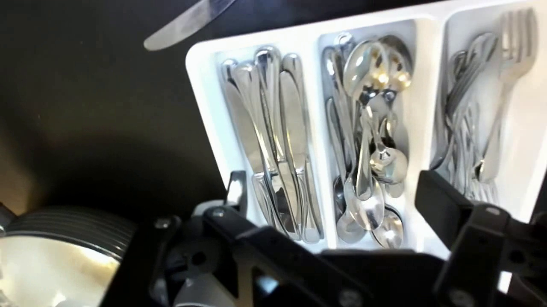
How far does the camera sit from the spot at pixel (75,178)? (in inches) A rough figure will do. Answer: 15
Is the spot at pixel (195,232) farther from the camera than the spot at pixel (522,112), or is it the other way around? Answer: spot at pixel (522,112)
how far away is the spot at pixel (110,213) from the spot at pixel (522,112)
(in inches) A rough figure will do. Answer: 18
What's the depth to the spot at pixel (110,213)? (in inches) A rough figure will do. Answer: 16
